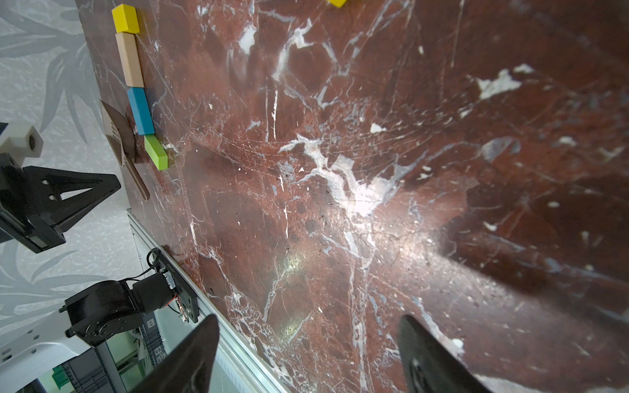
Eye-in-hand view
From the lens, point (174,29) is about 8.9 in away.
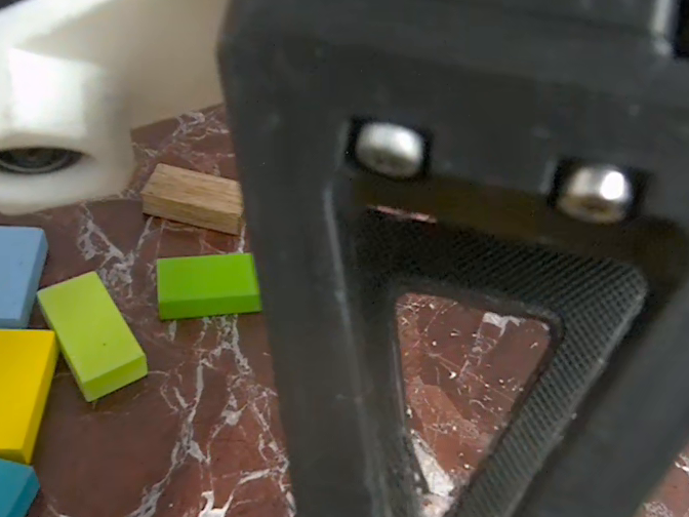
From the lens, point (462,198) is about 2.9 in away.
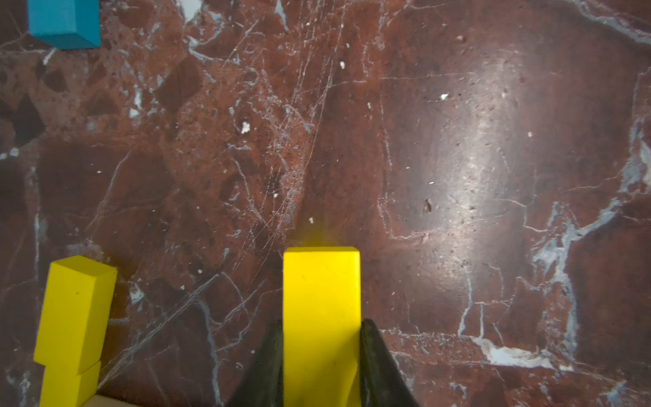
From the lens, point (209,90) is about 5.4 in away.
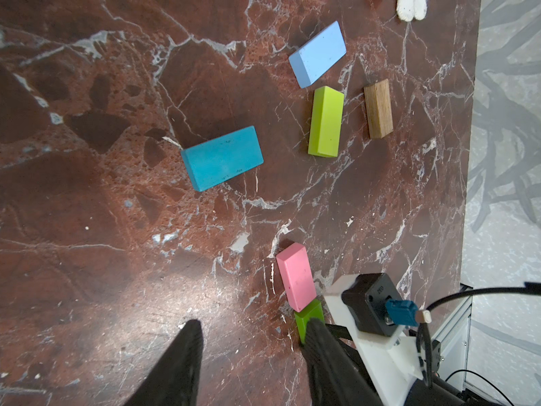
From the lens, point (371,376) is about 7.0 in away.
